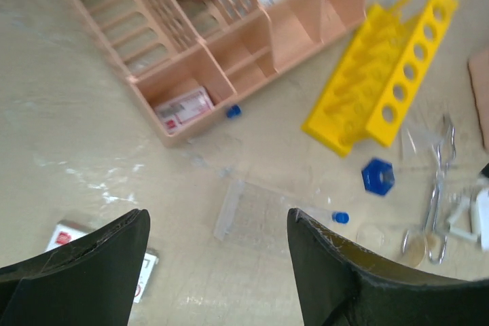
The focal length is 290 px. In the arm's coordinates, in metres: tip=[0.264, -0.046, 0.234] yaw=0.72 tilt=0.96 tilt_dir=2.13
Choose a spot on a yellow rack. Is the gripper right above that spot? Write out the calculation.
Yellow rack: at (367, 96)
Going straight down, the gripper lands at: (184, 205)
Gap right in the picture ≈ 0.218 m
Gap up in the picture ≈ 0.136 m
Picture right, in the arm's axes = (cos(yaw), sin(yaw)) = (cos(0.72), sin(0.72)) = (0.752, 0.659)
Picture up, in the arm's axes = (-sin(yaw), cos(yaw)) = (-0.659, 0.752)
Move = gap right × picture right + gap up × picture up = 0.218 × (0.752, 0.659) + 0.136 × (-0.659, 0.752) = (0.074, 0.246) m
Goal = tip + move = (0.264, -0.046) + (0.074, 0.246) = (0.338, 0.200) m
Distance to move = √(0.074² + 0.246²) = 0.257 m
Lined up (within 0.02 m)? 0.257 ≥ 0.02, so no
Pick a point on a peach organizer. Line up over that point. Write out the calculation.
Peach organizer: at (227, 32)
Going straight down, the gripper lands at: (184, 205)
Gap right in the picture ≈ 0.032 m
Gap up in the picture ≈ 0.177 m
Picture right, in the arm's axes = (cos(yaw), sin(yaw)) = (cos(0.72), sin(0.72)) = (0.752, 0.659)
Picture up, in the arm's axes = (-sin(yaw), cos(yaw)) = (-0.659, 0.752)
Move = gap right × picture right + gap up × picture up = 0.032 × (0.752, 0.659) + 0.177 × (-0.659, 0.752) = (-0.093, 0.154) m
Goal = tip + move = (0.264, -0.046) + (-0.093, 0.154) = (0.171, 0.108) m
Distance to move = √((-0.093)² + 0.154²) = 0.180 m
Lined up already (within 0.02 m)? 0.180 ≥ 0.02, so no
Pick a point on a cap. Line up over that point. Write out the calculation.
Cap: at (341, 217)
Going straight down, the gripper lands at: (184, 205)
Gap right in the picture ≈ 0.218 m
Gap up in the picture ≈ -0.017 m
Picture right, in the arm's axes = (cos(yaw), sin(yaw)) = (cos(0.72), sin(0.72)) = (0.752, 0.659)
Picture up, in the arm's axes = (-sin(yaw), cos(yaw)) = (-0.659, 0.752)
Move = gap right × picture right + gap up × picture up = 0.218 × (0.752, 0.659) + (-0.017) × (-0.659, 0.752) = (0.175, 0.131) m
Goal = tip + move = (0.264, -0.046) + (0.175, 0.131) = (0.439, 0.085) m
Distance to move = √(0.175² + 0.131²) = 0.219 m
Lined up already (within 0.02 m)? 0.219 ≥ 0.02, so no
